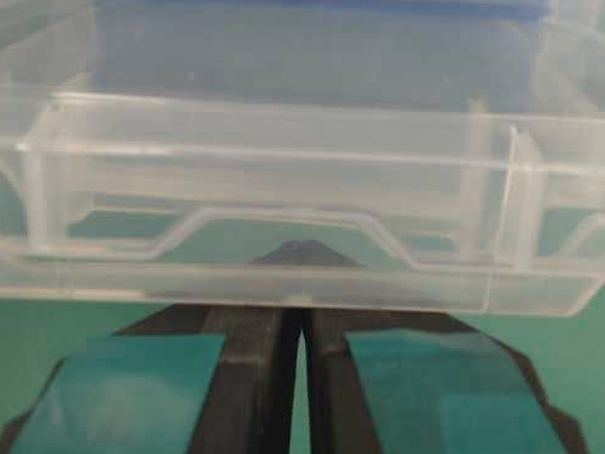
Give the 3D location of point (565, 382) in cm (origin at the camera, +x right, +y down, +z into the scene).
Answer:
(10.8, 6.4, 32.3)

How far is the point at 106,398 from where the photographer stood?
78 mm

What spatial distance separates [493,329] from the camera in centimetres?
31.6

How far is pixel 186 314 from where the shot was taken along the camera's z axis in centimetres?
10.2

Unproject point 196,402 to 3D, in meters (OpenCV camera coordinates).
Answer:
(-0.011, 0.018, 0.078)

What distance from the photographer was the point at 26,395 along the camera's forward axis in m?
0.338

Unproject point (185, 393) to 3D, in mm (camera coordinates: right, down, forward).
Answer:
(-12, 17, 79)

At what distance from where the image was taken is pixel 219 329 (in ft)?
0.319

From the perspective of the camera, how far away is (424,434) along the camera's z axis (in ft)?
0.240

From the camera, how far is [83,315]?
321mm

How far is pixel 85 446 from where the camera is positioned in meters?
0.070

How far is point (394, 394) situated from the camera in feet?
0.265
